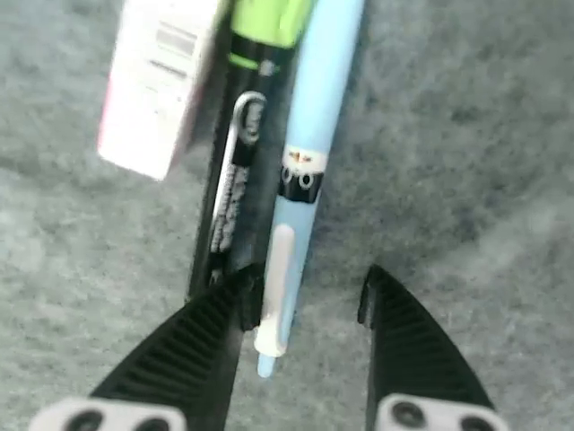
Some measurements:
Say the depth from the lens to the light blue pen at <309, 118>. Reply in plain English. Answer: The distance between the lens and the light blue pen at <309, 118> is 3.6 in.
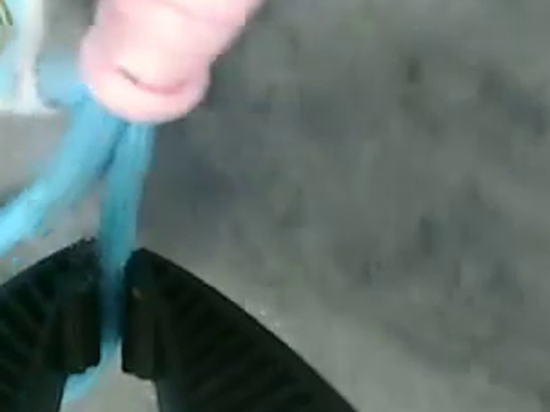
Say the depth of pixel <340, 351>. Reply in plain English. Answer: The distance between the lens and pixel <340, 351> is 5.6 in.
